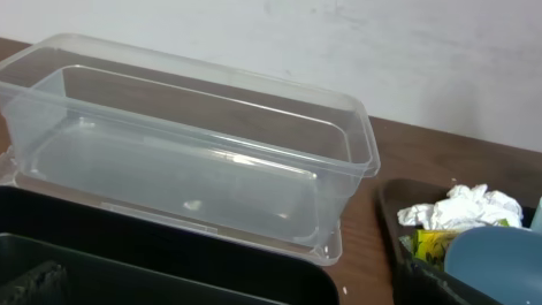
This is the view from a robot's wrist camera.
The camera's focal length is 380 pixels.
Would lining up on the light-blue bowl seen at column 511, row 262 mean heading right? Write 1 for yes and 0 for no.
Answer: 1
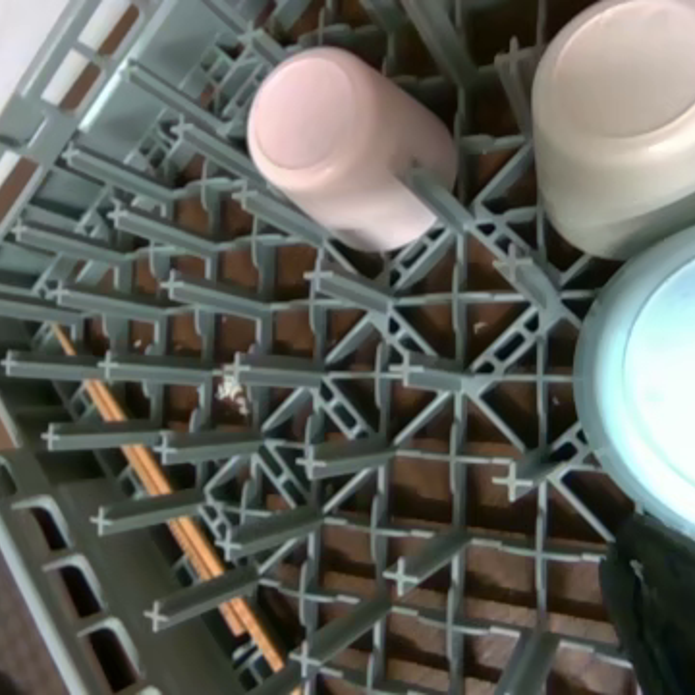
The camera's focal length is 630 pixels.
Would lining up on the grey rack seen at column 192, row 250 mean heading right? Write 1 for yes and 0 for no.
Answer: 0
